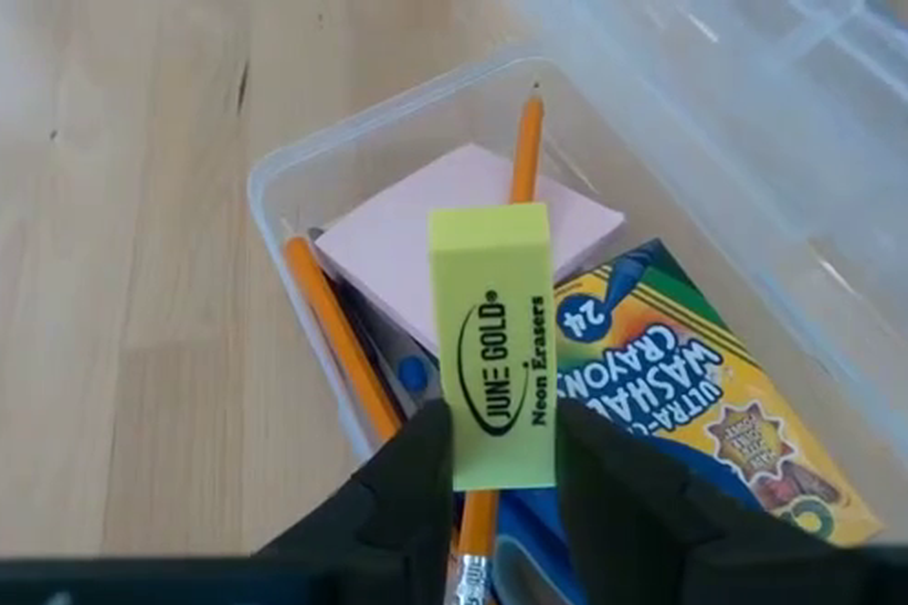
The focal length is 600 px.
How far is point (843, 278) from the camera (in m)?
0.208
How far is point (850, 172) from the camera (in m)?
0.225
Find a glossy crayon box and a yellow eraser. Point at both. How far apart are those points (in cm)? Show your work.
Glossy crayon box: pixel (660, 366), depth ≈ 16.6 cm
Yellow eraser: pixel (488, 240), depth ≈ 9.7 cm
Gap in the image plane ≈ 5.8 cm
Depth gap = 16.6 - 9.7 = 6.9 cm
Distance = √(gap in the image plane² + depth gap²) = √(5.8² + 6.9²) = 9.0 cm
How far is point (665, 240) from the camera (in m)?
0.219
